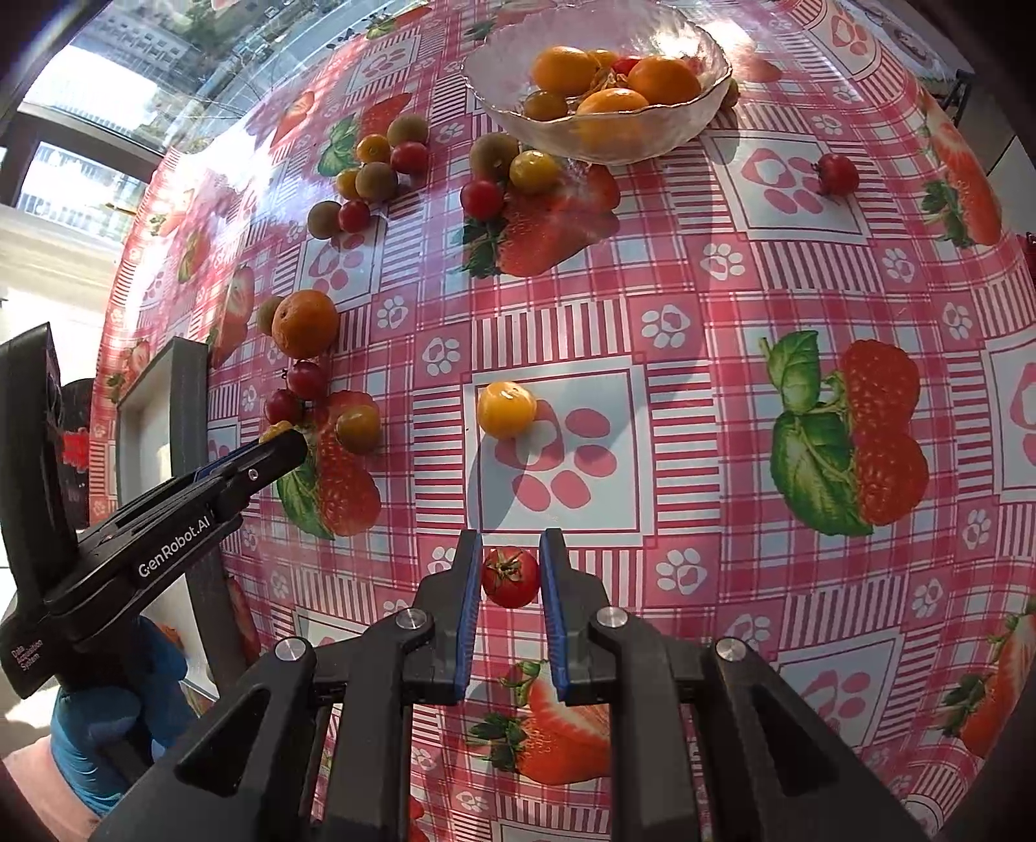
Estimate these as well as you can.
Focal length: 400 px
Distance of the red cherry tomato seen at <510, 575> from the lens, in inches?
4.5 in.

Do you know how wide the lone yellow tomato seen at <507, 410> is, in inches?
0.9 in.

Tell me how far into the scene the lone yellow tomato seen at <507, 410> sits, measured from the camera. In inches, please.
5.8 in.

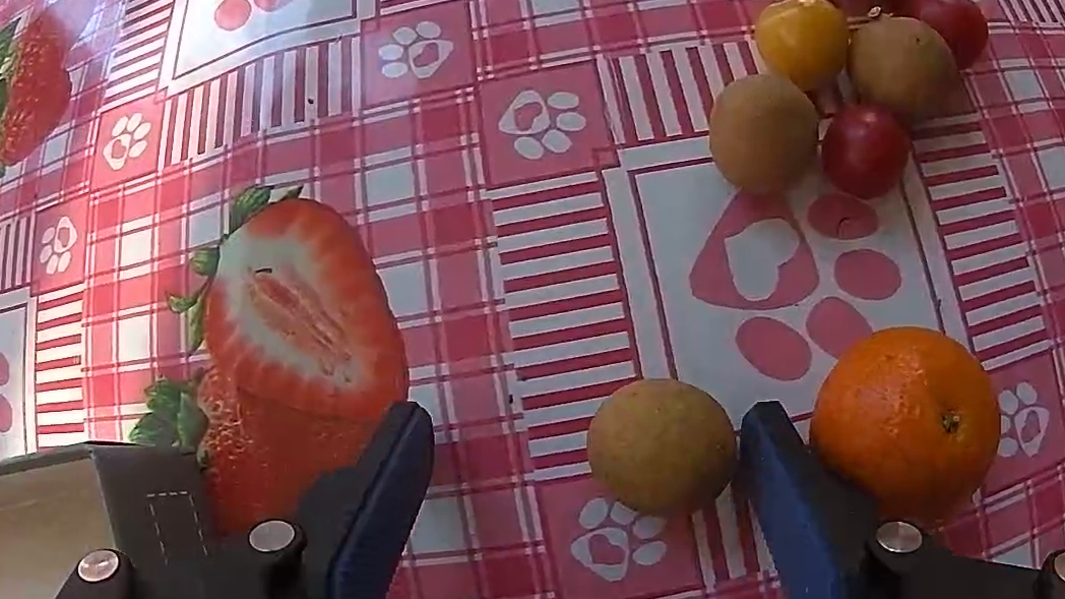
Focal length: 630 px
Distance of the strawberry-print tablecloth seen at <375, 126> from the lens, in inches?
5.8 in.

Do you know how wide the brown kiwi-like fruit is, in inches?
1.1 in.

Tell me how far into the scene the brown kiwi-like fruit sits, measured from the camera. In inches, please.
4.1 in.

